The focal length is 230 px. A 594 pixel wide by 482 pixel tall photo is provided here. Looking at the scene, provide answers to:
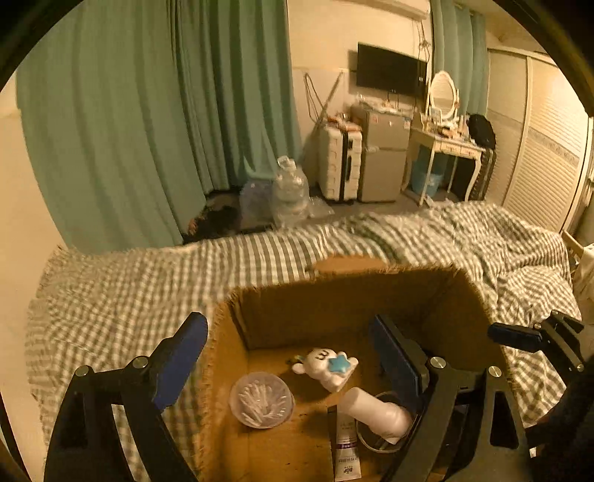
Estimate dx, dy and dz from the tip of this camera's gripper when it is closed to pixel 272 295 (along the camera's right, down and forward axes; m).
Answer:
(-0.014, 0.005, 0.085)

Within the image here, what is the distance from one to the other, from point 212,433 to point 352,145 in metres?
1.740

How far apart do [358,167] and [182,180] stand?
52.77 inches

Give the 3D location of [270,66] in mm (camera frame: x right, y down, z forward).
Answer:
(-135, -1493, 1371)

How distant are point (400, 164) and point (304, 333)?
1888mm

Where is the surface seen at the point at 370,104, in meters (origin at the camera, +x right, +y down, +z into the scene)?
(0.690, -1.252, 1.521)

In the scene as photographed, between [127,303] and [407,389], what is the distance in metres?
0.451

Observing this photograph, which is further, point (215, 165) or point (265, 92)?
point (215, 165)

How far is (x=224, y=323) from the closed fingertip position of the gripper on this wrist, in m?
0.093

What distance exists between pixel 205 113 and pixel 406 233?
6.261 ft

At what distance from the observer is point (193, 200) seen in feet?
5.585

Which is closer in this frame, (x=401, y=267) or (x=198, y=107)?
(x=401, y=267)

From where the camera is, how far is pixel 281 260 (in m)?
0.420

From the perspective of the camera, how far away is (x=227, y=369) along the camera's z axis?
189mm

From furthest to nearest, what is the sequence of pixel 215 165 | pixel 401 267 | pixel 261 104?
pixel 215 165 → pixel 261 104 → pixel 401 267

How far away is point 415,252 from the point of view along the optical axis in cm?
39.5

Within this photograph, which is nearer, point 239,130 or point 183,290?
point 183,290

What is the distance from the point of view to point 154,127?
1.036 m

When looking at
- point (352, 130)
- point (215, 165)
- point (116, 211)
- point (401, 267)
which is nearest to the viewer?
point (401, 267)

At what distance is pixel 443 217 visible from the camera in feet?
1.657

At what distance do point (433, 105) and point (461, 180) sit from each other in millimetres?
909

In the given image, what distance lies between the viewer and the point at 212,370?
156 millimetres

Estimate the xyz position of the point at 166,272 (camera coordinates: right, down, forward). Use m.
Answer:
(-0.244, 0.039, 0.415)

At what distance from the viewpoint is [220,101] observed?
5.102ft

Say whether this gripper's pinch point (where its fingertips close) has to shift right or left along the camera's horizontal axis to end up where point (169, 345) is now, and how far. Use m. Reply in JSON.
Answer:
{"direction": "left", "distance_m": 0.050}

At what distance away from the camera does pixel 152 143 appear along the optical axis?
3.509ft

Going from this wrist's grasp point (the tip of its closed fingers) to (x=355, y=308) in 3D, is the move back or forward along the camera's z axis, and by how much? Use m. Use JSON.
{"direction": "forward", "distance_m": 0.112}
